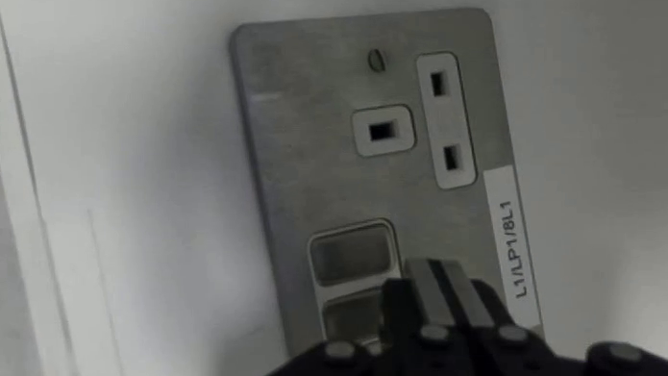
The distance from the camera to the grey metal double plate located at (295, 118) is 17.7 cm.
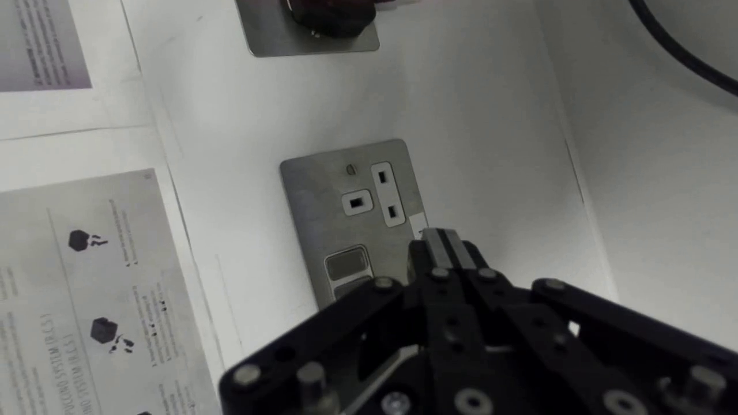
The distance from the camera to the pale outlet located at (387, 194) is 24.4 cm.
